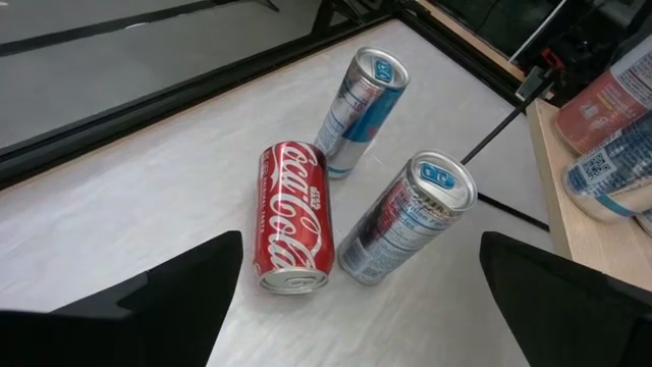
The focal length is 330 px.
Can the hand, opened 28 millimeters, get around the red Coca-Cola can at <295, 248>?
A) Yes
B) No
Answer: B)
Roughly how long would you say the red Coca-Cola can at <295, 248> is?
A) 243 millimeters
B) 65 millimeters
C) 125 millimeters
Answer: C)
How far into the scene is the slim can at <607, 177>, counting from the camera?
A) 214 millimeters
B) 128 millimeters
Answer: A)
